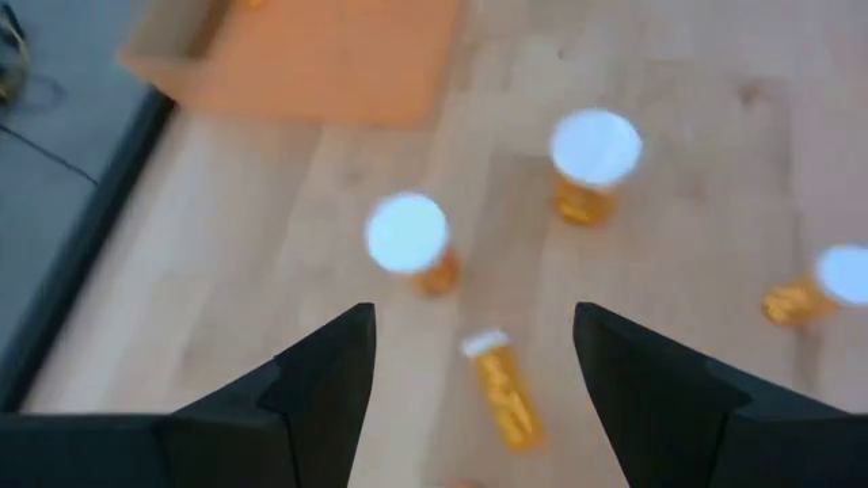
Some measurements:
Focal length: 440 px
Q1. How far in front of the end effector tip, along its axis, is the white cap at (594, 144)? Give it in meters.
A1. 0.139 m

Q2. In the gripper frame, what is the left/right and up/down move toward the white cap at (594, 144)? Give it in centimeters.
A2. 7.2 cm to the right / 2.8 cm up

